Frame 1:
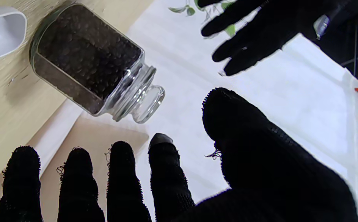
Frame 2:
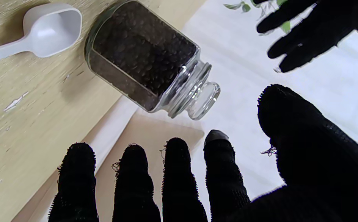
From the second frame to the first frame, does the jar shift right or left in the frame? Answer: Left
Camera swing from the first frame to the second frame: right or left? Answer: Left
